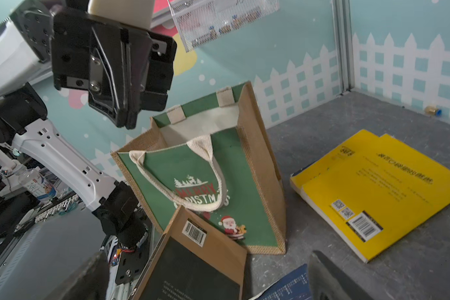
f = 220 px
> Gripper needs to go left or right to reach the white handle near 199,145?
left
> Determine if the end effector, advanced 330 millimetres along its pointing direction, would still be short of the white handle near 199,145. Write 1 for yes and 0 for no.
0
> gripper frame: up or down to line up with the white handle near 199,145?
down
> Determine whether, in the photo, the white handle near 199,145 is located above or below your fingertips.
above
